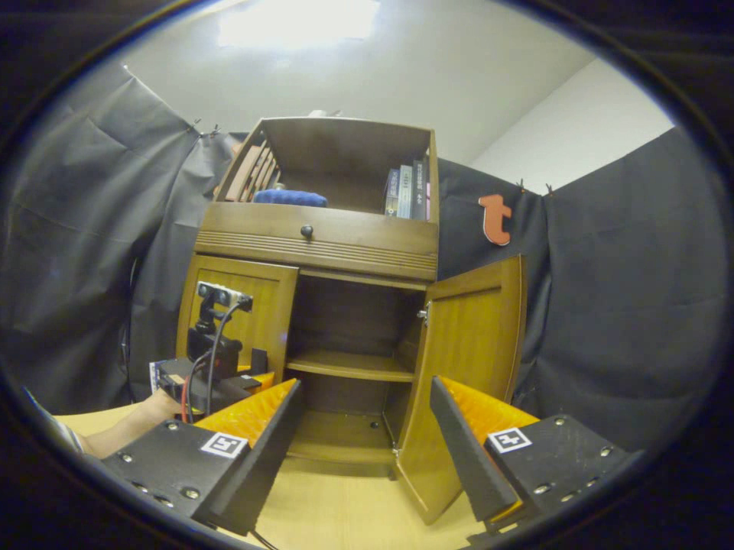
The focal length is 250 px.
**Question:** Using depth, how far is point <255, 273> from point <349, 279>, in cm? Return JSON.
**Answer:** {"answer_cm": 19.5}

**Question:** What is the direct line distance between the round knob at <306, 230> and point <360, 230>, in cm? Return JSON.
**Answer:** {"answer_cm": 11.2}

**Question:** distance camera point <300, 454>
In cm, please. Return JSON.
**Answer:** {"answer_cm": 44.0}

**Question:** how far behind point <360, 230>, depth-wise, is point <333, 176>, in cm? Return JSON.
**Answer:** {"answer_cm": 43.5}

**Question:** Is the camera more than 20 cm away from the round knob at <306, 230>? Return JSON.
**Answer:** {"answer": true}

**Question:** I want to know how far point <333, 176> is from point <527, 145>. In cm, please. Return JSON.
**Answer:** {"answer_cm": 178.3}

